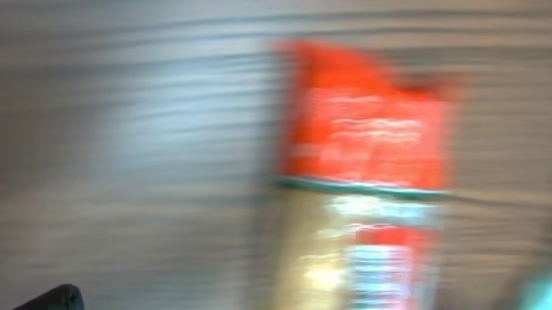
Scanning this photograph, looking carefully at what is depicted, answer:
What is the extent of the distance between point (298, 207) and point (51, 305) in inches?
5.20

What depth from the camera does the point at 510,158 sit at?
0.269 meters

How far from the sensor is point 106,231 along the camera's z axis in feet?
0.648

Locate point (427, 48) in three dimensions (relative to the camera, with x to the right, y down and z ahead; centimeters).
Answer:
(8.4, -5.9, 24.1)

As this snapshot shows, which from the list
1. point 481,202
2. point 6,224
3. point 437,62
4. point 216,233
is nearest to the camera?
point 6,224

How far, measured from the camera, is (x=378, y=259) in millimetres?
198

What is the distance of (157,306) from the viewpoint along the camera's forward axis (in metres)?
0.207

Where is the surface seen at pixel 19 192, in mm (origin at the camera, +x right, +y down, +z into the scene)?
(-102, 15, 186)

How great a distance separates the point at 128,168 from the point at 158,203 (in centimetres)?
2.0

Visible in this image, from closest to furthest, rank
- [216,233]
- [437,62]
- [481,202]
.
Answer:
[216,233] → [437,62] → [481,202]

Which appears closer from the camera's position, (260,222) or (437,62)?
(260,222)

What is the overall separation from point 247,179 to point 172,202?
3.6cm

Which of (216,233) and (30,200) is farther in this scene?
(216,233)

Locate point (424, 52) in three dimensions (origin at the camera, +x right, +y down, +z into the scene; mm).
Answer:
(83, -57, 241)

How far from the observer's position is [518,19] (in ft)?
0.853

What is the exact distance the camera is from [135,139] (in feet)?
0.649

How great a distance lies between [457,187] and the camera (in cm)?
25.7

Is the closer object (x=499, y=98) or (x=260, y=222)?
(x=260, y=222)

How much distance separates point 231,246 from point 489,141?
166 mm

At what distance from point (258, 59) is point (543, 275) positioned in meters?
0.242

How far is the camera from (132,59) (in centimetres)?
19.4

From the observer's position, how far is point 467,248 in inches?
10.42

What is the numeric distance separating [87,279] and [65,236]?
0.068 ft
